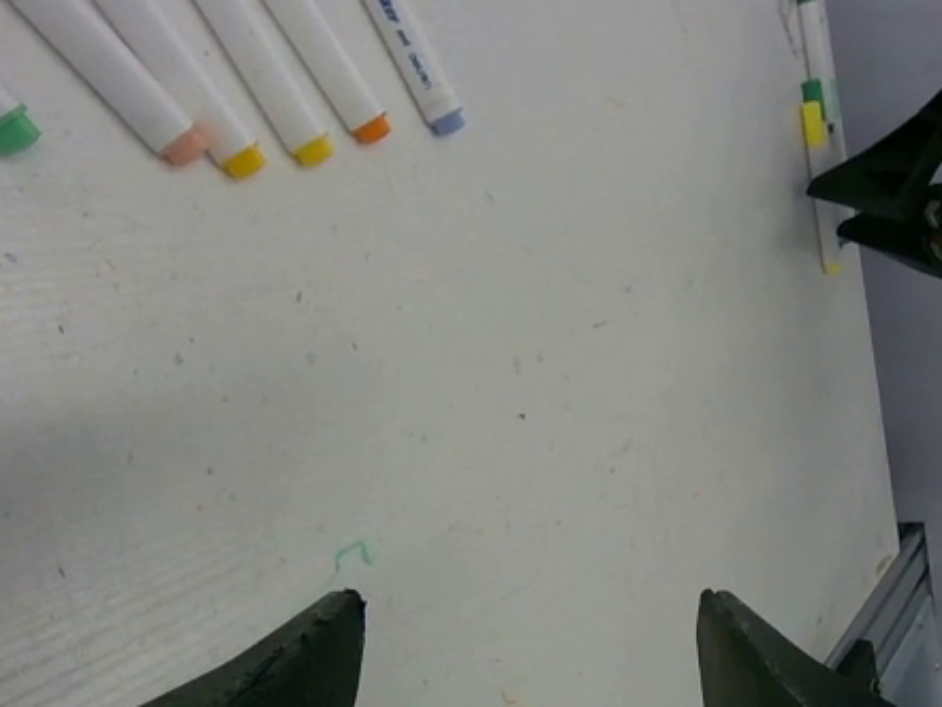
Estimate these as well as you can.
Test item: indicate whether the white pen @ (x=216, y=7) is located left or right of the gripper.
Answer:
left
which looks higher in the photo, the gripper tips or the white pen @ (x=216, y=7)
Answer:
the white pen @ (x=216, y=7)
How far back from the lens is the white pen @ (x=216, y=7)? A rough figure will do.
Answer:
~23 cm
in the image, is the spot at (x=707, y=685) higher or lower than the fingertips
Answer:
lower
